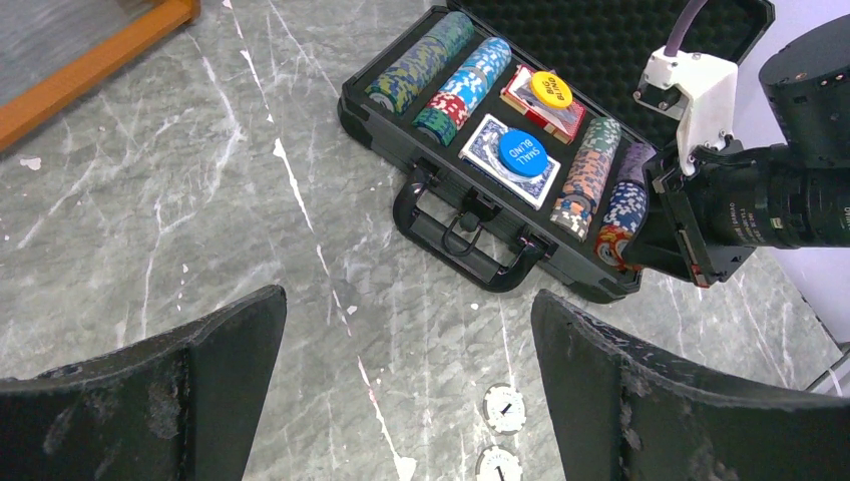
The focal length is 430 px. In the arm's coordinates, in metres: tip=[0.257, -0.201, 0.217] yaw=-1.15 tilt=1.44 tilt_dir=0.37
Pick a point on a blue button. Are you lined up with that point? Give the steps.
Blue button: at (523, 157)
Where the gripper would land if it went straight down: (314, 402)
Error right in the image ≈ 0.145 m
Error up in the image ≈ 0.210 m
Image right, in the arm's axes = (cos(yaw), sin(yaw)) = (cos(-1.15), sin(-1.15)) = (0.408, -0.913)
Image up, in the arm's axes = (-sin(yaw), cos(yaw)) = (0.913, 0.408)
Move = error right × image right + error up × image up = 0.145 × (0.408, -0.913) + 0.210 × (0.913, 0.408) = (0.251, -0.047) m
New position = tip + move = (0.257, -0.201) + (0.251, -0.047) = (0.508, -0.248) m
Distance to move = √(0.251² + (-0.047)²) = 0.255 m
Lined up (within 0.02 m)? 0.255 ≥ 0.02, so no
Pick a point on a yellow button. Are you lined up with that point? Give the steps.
Yellow button: at (550, 89)
Where the gripper would land if it went straight down: (314, 402)
Error right in the image ≈ 0.188 m
Error up in the image ≈ 0.316 m
Image right, in the arm's axes = (cos(yaw), sin(yaw)) = (cos(-1.15), sin(-1.15)) = (0.408, -0.913)
Image up, in the arm's axes = (-sin(yaw), cos(yaw)) = (0.913, 0.408)
Move = error right × image right + error up × image up = 0.188 × (0.408, -0.913) + 0.316 × (0.913, 0.408) = (0.365, -0.043) m
New position = tip + move = (0.257, -0.201) + (0.365, -0.043) = (0.622, -0.244) m
Distance to move = √(0.365² + (-0.043)²) = 0.368 m
Lined up (within 0.02 m)? 0.368 ≥ 0.02, so no
